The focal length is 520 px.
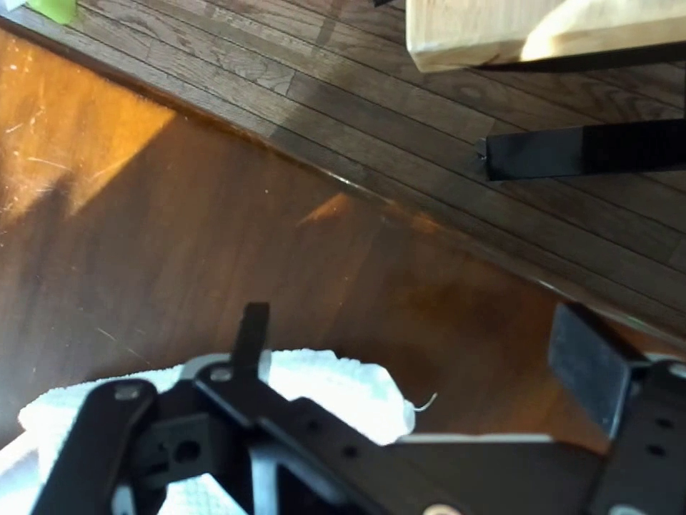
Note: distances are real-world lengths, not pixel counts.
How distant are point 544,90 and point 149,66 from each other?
2.567 feet

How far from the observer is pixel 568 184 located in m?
0.896

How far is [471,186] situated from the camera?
912mm

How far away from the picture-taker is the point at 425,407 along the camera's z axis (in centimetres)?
22.2

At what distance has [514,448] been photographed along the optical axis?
96 millimetres

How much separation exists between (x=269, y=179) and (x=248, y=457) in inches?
6.34

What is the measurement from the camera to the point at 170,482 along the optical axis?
0.368ft

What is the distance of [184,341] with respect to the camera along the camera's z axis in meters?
0.261

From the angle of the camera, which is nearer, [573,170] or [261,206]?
[261,206]

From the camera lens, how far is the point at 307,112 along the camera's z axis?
988mm

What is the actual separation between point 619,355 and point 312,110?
0.914 metres

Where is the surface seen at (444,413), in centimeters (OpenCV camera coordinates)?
(4.2, 6.5, 22.0)

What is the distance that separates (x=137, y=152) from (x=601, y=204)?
815 mm

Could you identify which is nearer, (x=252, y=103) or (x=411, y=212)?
(x=411, y=212)

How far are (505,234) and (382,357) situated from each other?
2.425 ft

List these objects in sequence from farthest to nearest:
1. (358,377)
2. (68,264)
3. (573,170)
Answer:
(573,170), (68,264), (358,377)

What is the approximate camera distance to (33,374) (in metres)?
0.296

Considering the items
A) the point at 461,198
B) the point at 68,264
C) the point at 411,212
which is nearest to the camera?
the point at 411,212

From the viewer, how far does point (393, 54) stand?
93.1 cm

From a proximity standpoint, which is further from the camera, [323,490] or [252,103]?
[252,103]

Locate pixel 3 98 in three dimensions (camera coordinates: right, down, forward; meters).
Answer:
(-0.194, -0.091, 0.291)

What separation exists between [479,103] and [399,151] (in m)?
0.154

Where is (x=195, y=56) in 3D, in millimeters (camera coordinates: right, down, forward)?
(-302, -411, 1059)
